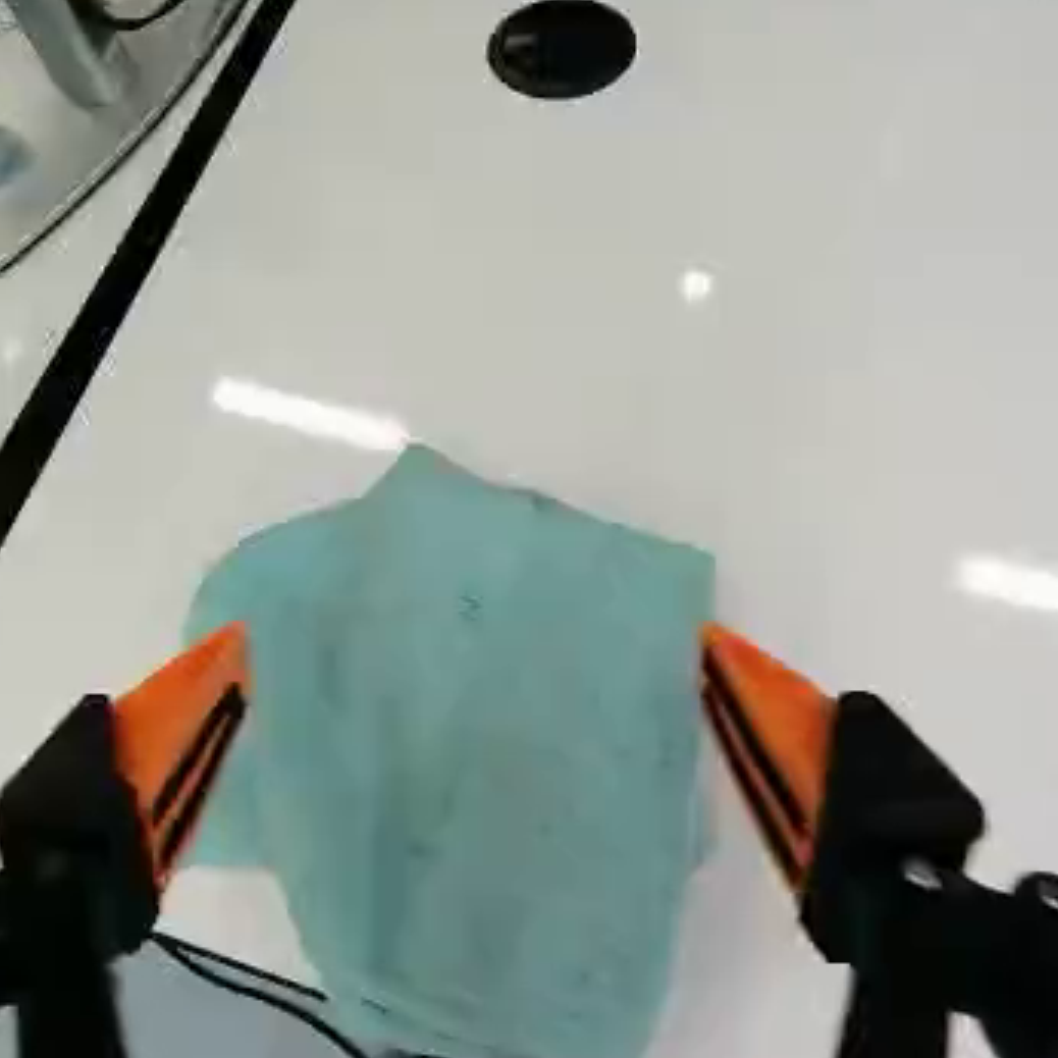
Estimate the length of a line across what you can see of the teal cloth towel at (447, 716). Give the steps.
Physical size ≈ 18.3 cm
Edge pixels: (412, 1046), (473, 478)
Size in pixels = √((473 - 412)² + (1046 - 478)²) = 571 px
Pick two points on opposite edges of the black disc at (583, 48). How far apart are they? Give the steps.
Physical size ≈ 8.3 cm
Edge pixels: (490, 48), (634, 48)
Size in pixels = 634 - 490 = 144 px
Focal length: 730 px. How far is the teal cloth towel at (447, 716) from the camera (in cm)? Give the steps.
Depth = focal length · physical size / size in pixels = 730 · 18.3 / 571 = 23.4 cm
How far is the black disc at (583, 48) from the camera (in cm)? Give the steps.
Depth = focal length · physical size / size in pixels = 730 · 8.3 / 144 = 42.1 cm
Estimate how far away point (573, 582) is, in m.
0.268
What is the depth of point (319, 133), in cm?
40.8
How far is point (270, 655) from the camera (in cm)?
27.3
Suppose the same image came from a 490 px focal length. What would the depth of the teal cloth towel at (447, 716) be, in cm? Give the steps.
Depth = focal length · physical size / size in pixels = 490 · 18.3 / 571 = 15.7 cm
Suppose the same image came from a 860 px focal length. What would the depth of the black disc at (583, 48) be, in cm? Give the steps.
Depth = focal length · physical size / size in pixels = 860 · 8.3 / 144 = 49.6 cm
